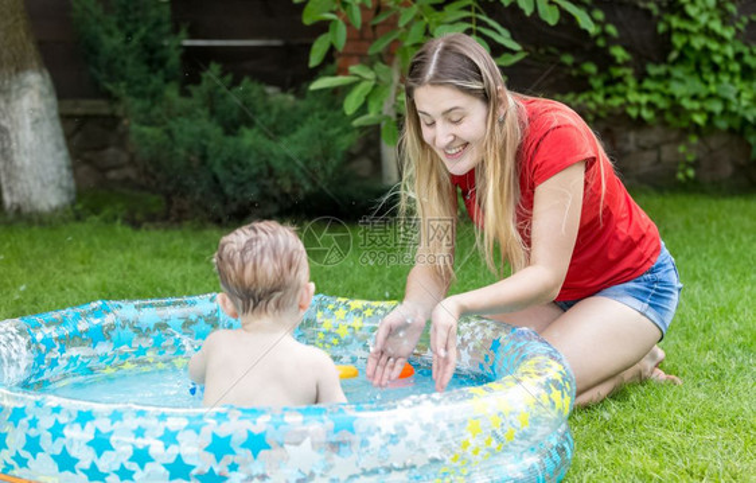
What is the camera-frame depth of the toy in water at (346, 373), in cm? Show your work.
Opposite edges: (337, 372), (358, 372)
Real size across the view ≈ 6.4 cm
Size in pixels = 358 − 337 = 21 px
Focal length ≈ 920 px
Distance = focal length × real size / size in pixels = 920 × 6.4 / 21 = 280.4 cm
